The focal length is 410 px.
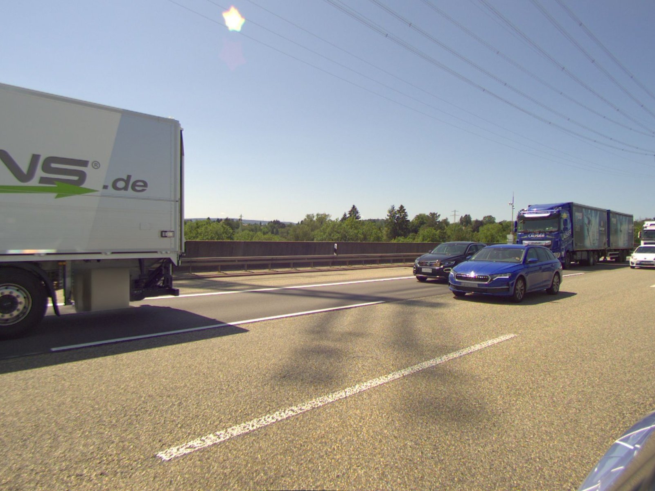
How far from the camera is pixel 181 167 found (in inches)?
295

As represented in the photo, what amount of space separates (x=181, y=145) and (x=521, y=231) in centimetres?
2357

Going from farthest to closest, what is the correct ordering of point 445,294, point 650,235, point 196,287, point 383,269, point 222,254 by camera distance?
point 650,235
point 383,269
point 222,254
point 196,287
point 445,294

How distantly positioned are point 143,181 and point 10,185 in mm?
1936

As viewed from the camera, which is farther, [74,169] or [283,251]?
[283,251]

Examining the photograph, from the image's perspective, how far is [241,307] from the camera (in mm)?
8917

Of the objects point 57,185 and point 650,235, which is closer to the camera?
point 57,185

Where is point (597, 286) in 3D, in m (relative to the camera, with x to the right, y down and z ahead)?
(9.43, 1.37, 14.90)

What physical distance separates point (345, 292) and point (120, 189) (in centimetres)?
690

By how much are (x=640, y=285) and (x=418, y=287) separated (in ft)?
27.3

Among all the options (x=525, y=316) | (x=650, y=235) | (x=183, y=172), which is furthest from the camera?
(x=650, y=235)

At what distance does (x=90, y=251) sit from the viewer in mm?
6411

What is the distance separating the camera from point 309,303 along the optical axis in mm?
9789

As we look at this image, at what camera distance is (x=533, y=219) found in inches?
1033

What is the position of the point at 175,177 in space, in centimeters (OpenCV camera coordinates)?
(-285, -122, 743)

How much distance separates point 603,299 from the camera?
11.4 meters

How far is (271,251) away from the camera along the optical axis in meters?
19.9

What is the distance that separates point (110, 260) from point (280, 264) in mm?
13412

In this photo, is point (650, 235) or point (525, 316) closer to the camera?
point (525, 316)

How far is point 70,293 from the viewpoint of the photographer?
261 inches

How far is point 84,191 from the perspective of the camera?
250 inches

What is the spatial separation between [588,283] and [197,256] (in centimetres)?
1543

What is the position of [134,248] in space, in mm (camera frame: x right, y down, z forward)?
(-3380, 54, 6911)
